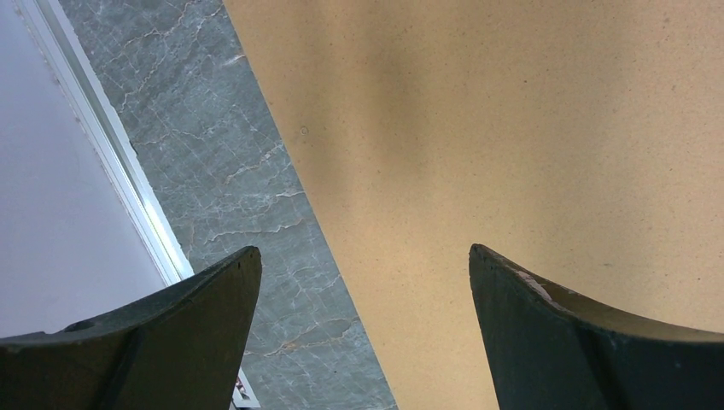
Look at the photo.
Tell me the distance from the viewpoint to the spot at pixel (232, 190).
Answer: 230 millimetres
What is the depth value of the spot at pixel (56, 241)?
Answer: 261 millimetres
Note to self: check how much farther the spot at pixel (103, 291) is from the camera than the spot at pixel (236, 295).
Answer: 168 millimetres
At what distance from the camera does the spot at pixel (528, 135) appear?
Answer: 180 millimetres
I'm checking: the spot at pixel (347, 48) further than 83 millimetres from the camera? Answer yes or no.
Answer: Yes
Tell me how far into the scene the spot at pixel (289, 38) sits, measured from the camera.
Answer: 183 millimetres
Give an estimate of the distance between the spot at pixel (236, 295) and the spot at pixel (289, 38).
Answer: 129 millimetres
